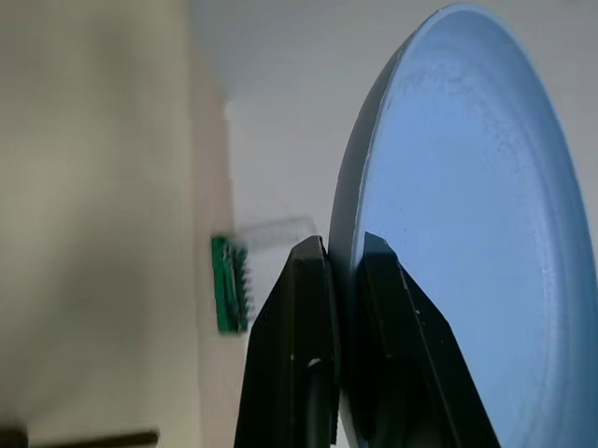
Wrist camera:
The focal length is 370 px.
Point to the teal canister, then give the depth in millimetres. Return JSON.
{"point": null, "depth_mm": null}
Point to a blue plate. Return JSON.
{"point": [467, 215]}
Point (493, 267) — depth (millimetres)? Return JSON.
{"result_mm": 171}
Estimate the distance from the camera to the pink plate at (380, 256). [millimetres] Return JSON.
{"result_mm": null}
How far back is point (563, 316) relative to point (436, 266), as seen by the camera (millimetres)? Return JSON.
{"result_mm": 54}
